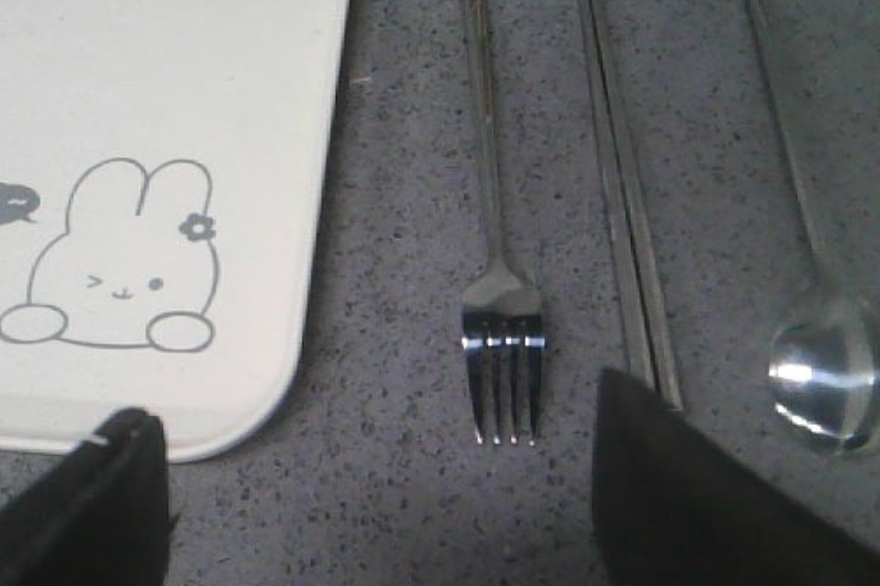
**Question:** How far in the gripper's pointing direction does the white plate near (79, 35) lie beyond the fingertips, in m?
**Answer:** 0.239 meters.

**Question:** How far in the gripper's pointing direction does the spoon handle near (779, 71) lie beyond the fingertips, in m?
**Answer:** 0.213 meters.

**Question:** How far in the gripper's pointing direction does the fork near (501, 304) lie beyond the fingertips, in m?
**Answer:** 0.141 meters.

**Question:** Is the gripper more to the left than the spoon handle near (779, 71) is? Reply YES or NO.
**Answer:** YES.

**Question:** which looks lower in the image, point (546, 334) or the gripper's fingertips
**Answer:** In the image, the gripper's fingertips appear lower than point (546, 334).

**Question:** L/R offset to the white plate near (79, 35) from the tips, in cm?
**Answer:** 11.6 centimeters left or so.

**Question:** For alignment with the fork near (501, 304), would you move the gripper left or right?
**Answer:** It's right for the fork near (501, 304).

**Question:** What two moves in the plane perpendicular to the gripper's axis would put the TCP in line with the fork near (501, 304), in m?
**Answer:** Go 0.036 meters right and 0.044 meters down.

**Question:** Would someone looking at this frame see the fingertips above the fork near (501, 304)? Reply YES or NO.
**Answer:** NO.

